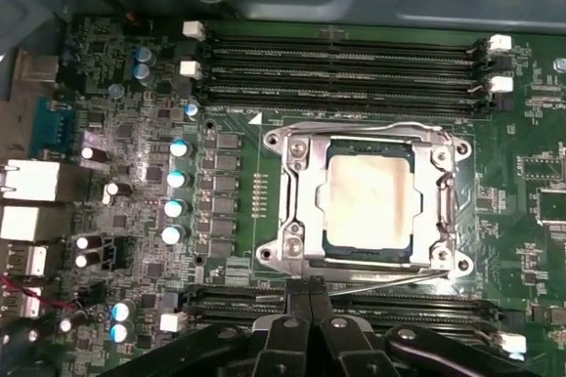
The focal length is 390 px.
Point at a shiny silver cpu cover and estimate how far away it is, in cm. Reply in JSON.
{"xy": [299, 202], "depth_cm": 18.4}
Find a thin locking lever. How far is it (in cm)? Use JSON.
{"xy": [402, 281], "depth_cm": 18.1}
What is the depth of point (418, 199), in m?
0.183
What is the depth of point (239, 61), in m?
0.197
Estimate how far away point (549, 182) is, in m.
0.190
